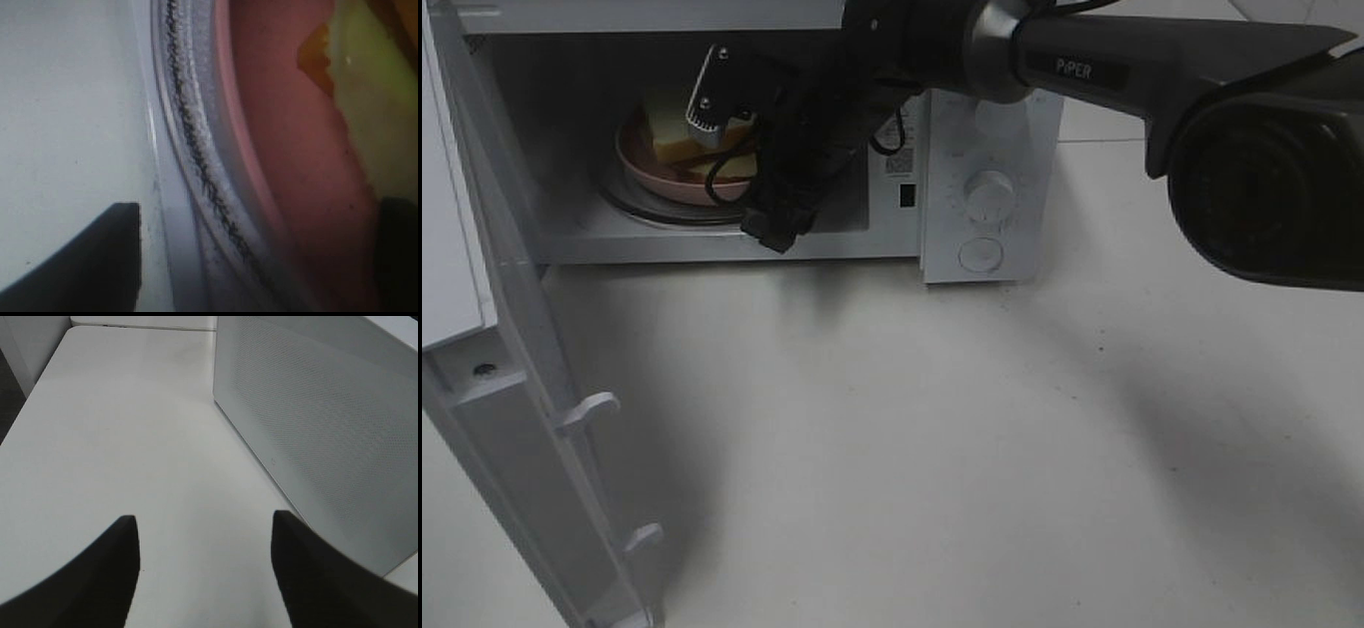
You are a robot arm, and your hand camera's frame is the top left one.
Input: sideways and vertical correction to aim the gripper at the turntable @ (191, 134)? (Unit: millimeters) Roughly is fine. Reply in plain English.
Output: 17 millimetres to the left and 16 millimetres up in the end effector's frame.
Input: Tell me how to nudge the arm so it's aiming right at the plate @ (279, 82). (Unit: millimeters) Roughly is fine. Reply in plain English.
Output: You'd go 7 millimetres to the right and 26 millimetres up.
Input: From the fingertips, how far forward (along the gripper axis) is the plate @ (279, 82)? (Unit: millimeters) Roughly is fine. Reply in plain English.
Output: Something like 38 millimetres.
Input: What's the forward offset of the turntable @ (191, 134) from the fingertips along the tool axis? (Unit: millimeters) Roughly is fine. Reply in plain English.
Output: 25 millimetres along the approach axis.
